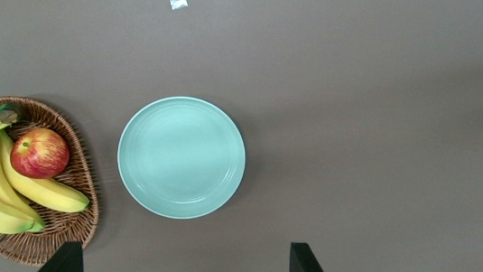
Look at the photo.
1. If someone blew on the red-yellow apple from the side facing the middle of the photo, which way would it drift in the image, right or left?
left
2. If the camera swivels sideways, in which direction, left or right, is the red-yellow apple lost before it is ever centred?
right
